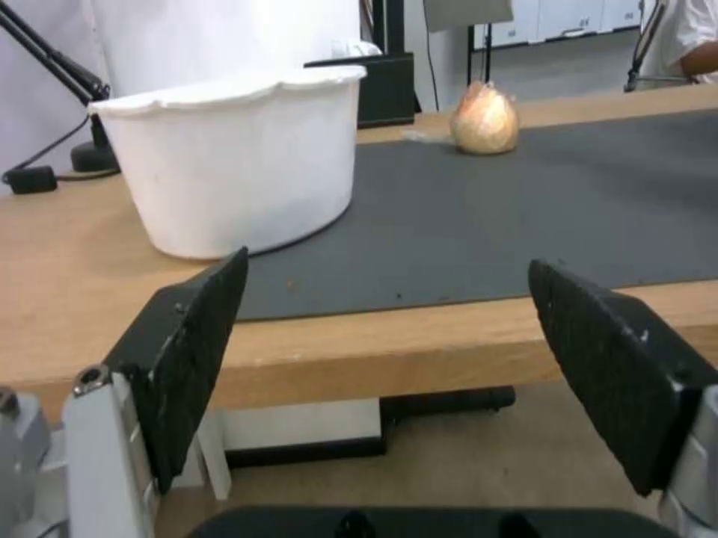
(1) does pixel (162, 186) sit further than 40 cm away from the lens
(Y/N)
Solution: N
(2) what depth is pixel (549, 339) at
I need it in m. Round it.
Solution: Depth: 0.11 m.
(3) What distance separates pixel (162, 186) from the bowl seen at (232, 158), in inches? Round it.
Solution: They're about 2 in apart.
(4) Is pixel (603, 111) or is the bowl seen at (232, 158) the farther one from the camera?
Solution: Pixel (603, 111) is further.
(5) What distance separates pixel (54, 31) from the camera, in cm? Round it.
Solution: That's 70 cm.
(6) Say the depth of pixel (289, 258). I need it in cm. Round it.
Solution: 29 cm.
